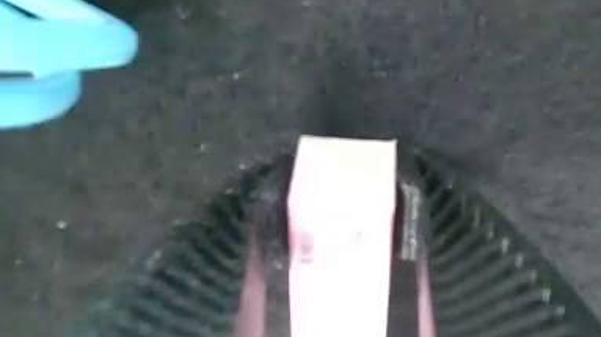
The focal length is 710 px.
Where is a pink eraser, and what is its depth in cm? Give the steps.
Pixel: (342, 195)
Edge pixels: (290, 286), (388, 291)
Size in pixels = √((388 − 290)² + (291 − 286)²) = 98 px
True size ≈ 1.7 cm
Depth = focal length × true size / size in pixels = 710 × 1.7 / 98 = 12.3 cm
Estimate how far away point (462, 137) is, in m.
0.125
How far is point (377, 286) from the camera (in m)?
0.121
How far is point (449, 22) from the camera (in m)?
0.117
